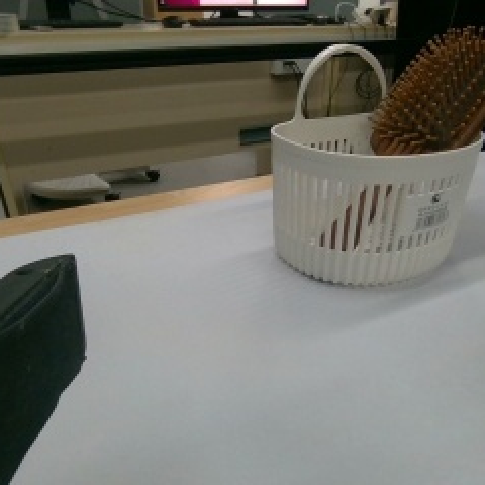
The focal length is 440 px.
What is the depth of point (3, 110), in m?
1.22
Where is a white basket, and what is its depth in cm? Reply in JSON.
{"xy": [368, 207], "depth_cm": 28.5}
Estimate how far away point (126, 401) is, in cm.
22.8
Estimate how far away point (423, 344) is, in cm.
26.5
